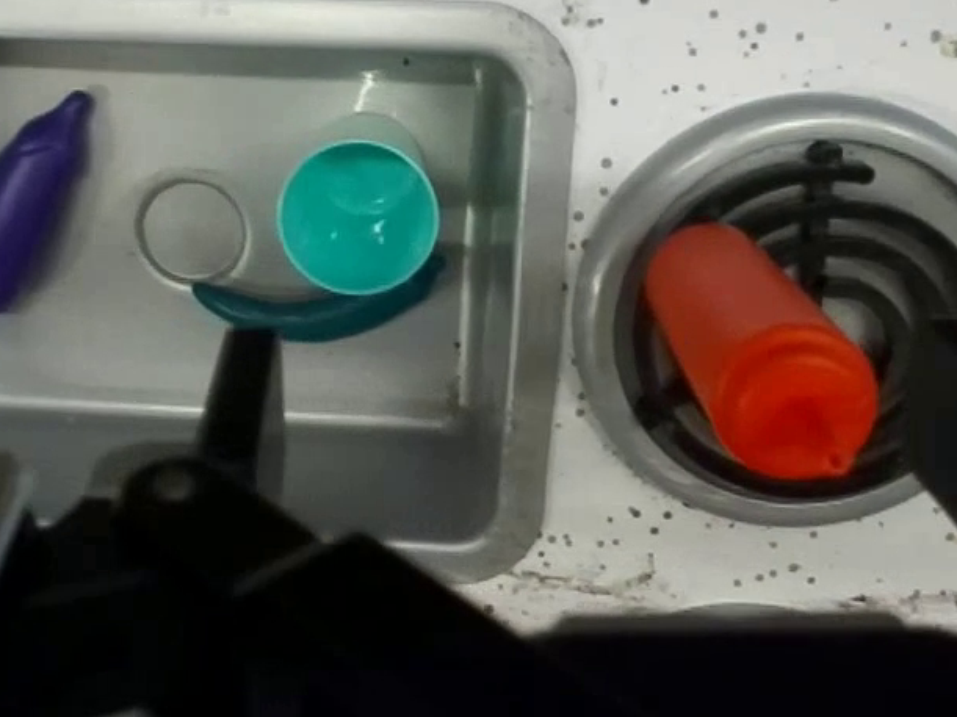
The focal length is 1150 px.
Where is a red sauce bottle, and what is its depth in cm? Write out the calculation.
Position in the image: (754, 340)
Edge pixels: (700, 407), (814, 300)
Apparent size = √((814 − 700)² + (407 − 300)²) = 156 px
True size ≈ 3.7 cm
Distance = focal length × true size ÷ apparent size = 1150 × 3.7 ÷ 156 = 27.3 cm
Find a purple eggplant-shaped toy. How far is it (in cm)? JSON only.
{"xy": [19, 202], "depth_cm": 40.4}
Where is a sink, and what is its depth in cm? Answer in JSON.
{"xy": [545, 293], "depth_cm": 34.7}
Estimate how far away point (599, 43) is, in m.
0.327
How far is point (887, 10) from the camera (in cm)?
31.8
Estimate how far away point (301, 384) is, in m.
0.438
